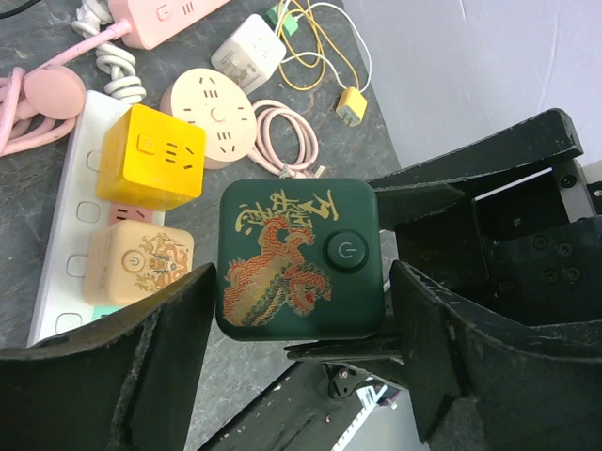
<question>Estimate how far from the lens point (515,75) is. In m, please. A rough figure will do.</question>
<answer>0.56 metres.</answer>
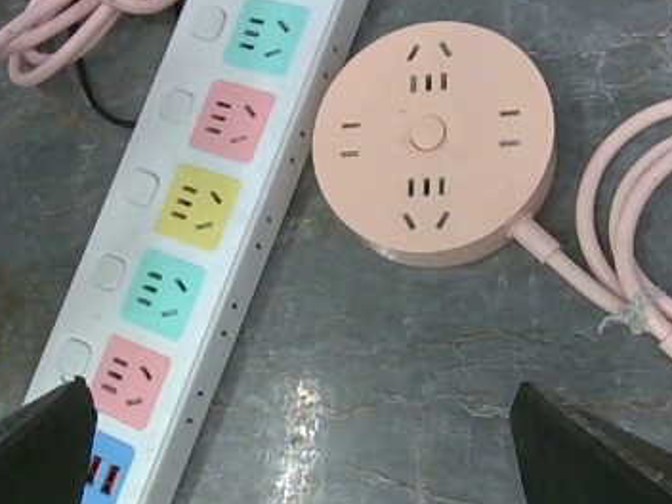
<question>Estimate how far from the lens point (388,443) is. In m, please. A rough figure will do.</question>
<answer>0.32 metres.</answer>
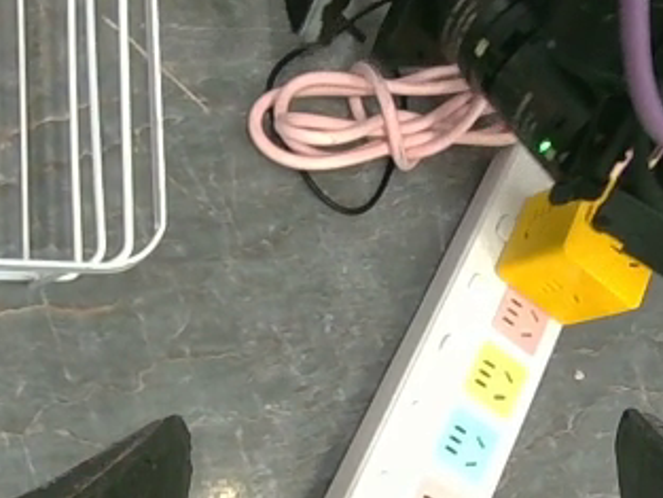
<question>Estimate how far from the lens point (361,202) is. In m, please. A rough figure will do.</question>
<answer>0.48 metres.</answer>
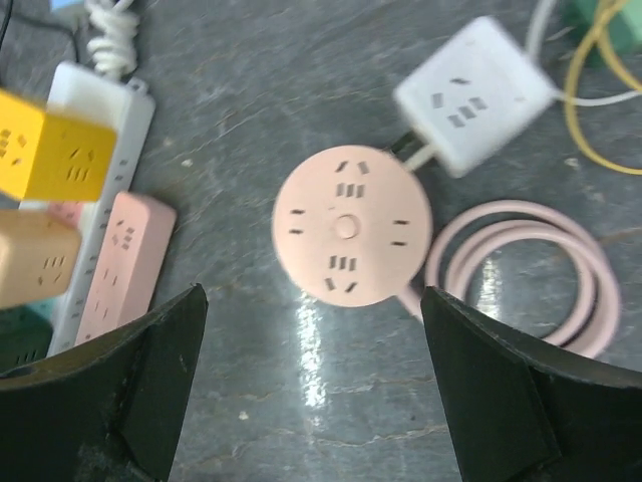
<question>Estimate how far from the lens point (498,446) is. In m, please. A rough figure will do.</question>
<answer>0.09 metres.</answer>
